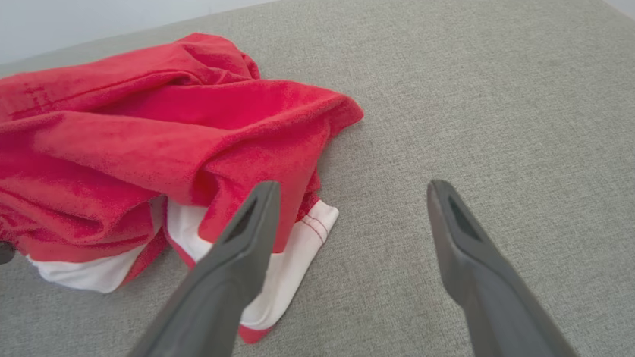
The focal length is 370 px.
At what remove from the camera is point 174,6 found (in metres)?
0.551

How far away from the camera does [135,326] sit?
0.196 m

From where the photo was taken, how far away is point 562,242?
0.181 meters

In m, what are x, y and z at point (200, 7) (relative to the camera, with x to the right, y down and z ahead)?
(-0.174, -0.255, 0.556)

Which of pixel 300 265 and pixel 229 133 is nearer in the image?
pixel 229 133

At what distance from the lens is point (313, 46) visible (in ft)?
1.032

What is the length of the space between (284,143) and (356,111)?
0.078 m

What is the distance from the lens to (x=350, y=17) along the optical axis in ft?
1.130

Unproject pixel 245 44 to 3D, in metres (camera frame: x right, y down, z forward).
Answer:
(-0.065, -0.121, 0.337)

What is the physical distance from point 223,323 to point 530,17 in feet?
1.159

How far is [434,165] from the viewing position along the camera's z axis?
0.719 ft

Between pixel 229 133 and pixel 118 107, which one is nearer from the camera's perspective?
pixel 229 133

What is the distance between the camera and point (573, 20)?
29.7 cm

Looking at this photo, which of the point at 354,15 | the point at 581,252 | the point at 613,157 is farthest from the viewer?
the point at 354,15

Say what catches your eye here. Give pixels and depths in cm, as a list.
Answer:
- garment (130, 137): 15.1 cm

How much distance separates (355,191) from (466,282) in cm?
13.9

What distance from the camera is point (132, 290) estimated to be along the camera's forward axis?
206 mm

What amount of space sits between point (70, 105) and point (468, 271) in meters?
0.171
